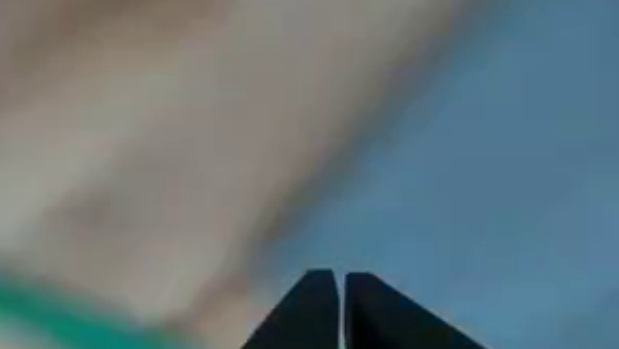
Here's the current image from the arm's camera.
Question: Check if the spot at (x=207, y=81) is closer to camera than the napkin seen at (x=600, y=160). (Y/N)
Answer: Y

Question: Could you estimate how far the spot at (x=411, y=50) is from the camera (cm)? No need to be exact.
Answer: ~16 centimeters

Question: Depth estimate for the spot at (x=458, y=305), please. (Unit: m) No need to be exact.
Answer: ~0.21 meters

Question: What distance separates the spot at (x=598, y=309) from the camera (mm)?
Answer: ~226 millimeters

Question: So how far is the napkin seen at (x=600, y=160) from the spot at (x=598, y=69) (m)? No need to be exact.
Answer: ~0.03 meters

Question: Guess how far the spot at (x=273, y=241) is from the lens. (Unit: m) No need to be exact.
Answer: ~0.18 meters

